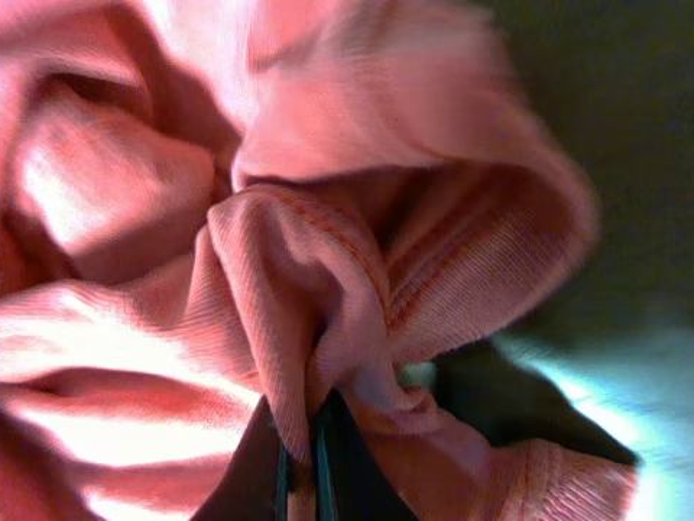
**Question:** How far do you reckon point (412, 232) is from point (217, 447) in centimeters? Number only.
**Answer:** 6.6

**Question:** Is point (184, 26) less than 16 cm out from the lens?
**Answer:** Yes.

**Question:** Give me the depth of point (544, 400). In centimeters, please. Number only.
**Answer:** 9.9

